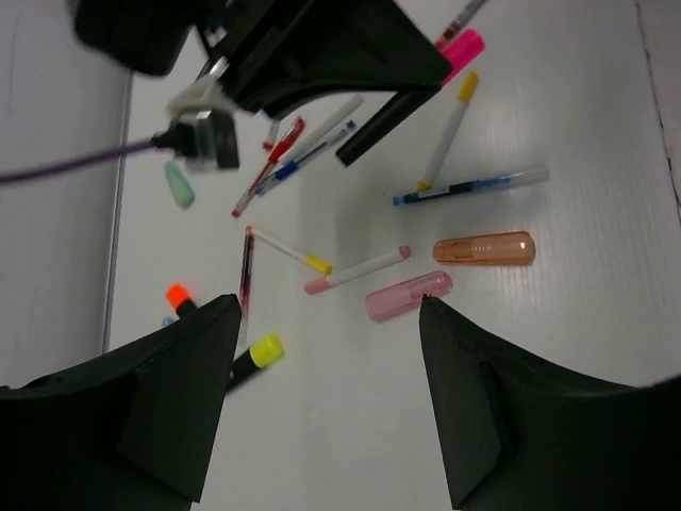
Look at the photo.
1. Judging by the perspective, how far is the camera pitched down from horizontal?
58 deg
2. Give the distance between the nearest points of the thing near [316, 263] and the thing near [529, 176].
93 mm
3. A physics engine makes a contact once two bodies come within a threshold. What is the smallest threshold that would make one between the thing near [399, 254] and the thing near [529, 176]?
42 mm
